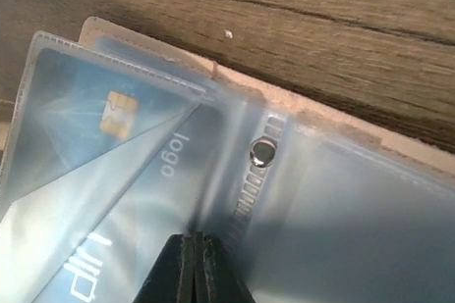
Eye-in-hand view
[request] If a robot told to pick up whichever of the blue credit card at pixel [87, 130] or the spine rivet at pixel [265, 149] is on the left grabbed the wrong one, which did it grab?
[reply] the spine rivet
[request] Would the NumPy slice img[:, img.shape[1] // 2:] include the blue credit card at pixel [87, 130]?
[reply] no
